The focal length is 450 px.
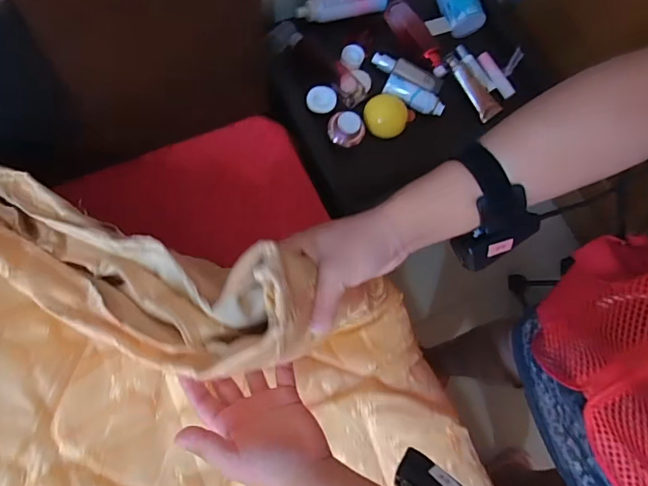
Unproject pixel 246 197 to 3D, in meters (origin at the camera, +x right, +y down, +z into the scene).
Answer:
(-0.118, -0.070, 0.681)

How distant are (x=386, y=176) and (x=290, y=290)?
1.546 ft

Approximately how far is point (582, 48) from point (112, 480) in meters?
1.079

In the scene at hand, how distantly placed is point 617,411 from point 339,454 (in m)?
0.302

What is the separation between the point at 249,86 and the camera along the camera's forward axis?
2.066 feet

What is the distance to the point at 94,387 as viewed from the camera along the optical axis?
0.485 m

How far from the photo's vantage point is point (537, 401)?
69.8cm

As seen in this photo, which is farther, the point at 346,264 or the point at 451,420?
the point at 451,420

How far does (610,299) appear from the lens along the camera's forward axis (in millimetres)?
431

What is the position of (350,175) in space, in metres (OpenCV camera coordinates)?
(0.041, -0.109, 0.725)

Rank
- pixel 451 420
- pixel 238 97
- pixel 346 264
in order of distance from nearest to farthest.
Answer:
pixel 346 264 < pixel 451 420 < pixel 238 97

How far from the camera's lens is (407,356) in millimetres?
563

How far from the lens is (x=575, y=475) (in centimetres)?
61.3

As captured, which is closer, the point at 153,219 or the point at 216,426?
the point at 216,426

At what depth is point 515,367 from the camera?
75.0 centimetres

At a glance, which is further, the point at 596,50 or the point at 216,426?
the point at 596,50

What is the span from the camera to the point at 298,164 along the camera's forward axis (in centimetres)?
68.6

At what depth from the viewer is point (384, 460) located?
52.7 cm

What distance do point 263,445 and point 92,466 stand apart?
0.222 metres

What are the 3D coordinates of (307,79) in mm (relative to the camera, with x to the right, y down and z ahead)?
(-27, -257, 703)

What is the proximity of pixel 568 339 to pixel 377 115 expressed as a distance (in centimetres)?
42.5

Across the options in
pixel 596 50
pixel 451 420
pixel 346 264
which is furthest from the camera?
pixel 596 50

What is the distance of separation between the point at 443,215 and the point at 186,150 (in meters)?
0.432
